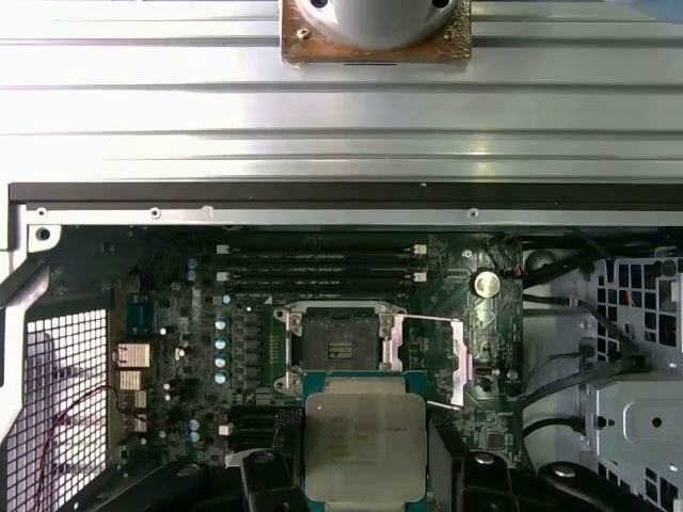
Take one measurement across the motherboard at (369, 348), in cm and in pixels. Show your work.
Real size: about 30.2 cm
Edges: (119, 344), (521, 351)
Size in the image = sqrt((521 - 119)^2 + (351 - 344)^2) = 402 px
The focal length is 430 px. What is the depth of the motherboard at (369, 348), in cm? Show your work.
Depth = focal length * real size / size in the image = 430 * 30.2 / 402 = 32.3 cm
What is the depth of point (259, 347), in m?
0.330
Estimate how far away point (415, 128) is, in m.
0.355
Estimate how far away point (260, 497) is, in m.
0.089
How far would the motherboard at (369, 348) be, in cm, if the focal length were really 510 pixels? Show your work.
Depth = focal length * real size / size in the image = 510 * 30.2 / 402 = 38.3 cm
